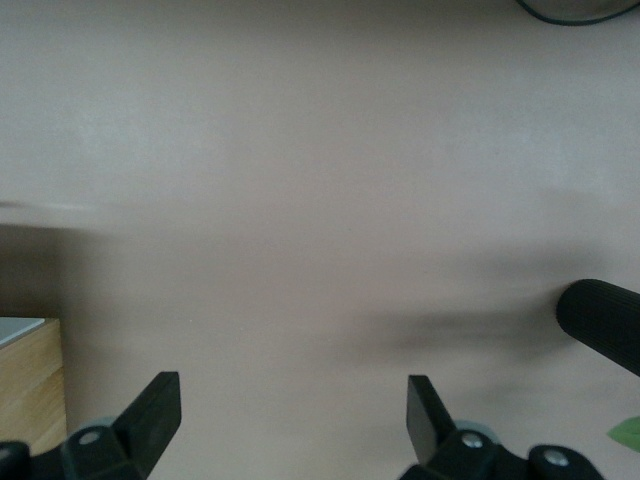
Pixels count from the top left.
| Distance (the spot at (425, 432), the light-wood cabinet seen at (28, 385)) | 589 millimetres |
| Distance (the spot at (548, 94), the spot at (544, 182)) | 123 millimetres |
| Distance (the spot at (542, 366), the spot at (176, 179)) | 623 millimetres |
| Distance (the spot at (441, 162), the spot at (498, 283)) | 202 millimetres |
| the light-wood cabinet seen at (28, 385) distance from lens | 510 millimetres |
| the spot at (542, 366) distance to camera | 603 millimetres |
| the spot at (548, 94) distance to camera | 539 millimetres |
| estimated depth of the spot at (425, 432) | 122 millimetres |
